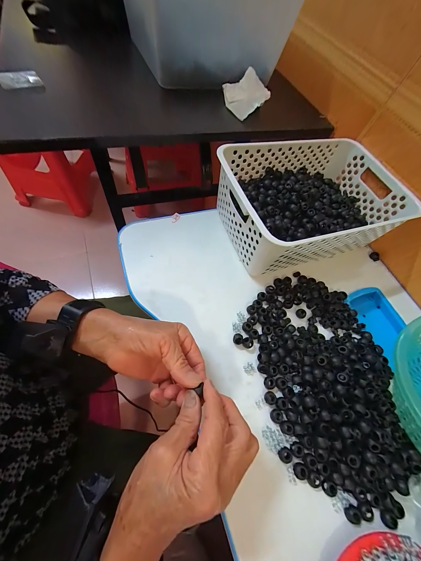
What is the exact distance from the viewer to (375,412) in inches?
10.56

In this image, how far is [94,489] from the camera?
0.181 m

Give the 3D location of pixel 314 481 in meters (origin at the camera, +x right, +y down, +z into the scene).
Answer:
(0.118, 0.228, 0.239)

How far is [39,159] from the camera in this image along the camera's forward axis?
0.859 meters

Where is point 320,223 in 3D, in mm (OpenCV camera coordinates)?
(176, -92, 338)

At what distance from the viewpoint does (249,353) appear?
0.301 metres

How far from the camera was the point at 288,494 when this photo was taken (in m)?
0.236

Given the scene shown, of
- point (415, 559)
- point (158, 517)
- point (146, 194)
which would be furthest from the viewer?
point (146, 194)

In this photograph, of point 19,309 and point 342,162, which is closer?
point 19,309

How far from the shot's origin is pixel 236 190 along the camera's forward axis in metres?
0.292

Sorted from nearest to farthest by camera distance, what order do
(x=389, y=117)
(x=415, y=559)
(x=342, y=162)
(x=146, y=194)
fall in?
(x=415, y=559) → (x=389, y=117) → (x=342, y=162) → (x=146, y=194)

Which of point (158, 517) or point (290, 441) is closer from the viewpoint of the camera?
point (158, 517)

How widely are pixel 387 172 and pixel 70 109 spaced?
36.94 inches

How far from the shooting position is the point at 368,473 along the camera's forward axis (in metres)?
0.239

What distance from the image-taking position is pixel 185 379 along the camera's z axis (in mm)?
208

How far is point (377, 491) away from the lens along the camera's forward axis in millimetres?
240

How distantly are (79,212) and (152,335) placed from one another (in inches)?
43.14

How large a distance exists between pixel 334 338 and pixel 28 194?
1.421m

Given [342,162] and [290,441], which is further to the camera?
[342,162]

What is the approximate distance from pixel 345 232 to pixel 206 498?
0.310 m

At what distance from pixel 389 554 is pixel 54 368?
0.444 m

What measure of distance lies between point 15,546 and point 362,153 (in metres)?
0.738

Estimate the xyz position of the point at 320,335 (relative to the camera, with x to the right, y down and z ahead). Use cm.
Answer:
(16.7, 8.3, 31.9)
